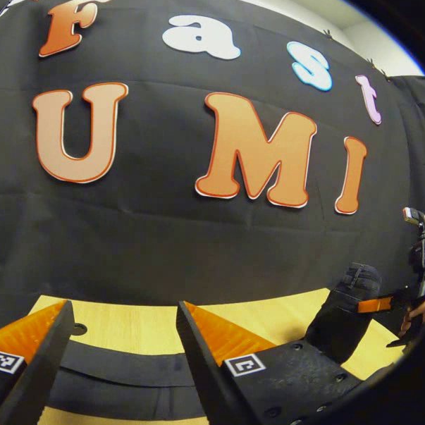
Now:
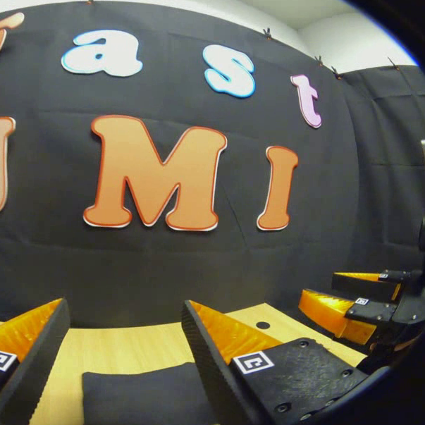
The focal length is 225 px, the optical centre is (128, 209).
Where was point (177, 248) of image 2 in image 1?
[271, 223]
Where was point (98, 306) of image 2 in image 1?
[194, 274]
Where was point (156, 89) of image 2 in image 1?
[255, 74]
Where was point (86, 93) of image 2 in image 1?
[192, 70]
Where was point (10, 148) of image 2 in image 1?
[120, 113]
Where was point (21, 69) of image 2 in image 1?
[119, 39]
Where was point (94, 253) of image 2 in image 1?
[201, 224]
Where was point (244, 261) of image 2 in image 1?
[316, 238]
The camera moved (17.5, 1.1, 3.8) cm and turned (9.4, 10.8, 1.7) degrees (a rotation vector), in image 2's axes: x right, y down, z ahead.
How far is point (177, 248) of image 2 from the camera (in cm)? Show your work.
In image 1: (271, 223)
Lens distortion: too large to triangulate
Depth ≈ 58.6 cm
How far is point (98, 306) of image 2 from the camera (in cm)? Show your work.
In image 1: (194, 274)
Lens distortion: too large to triangulate
Depth ≈ 58.5 cm
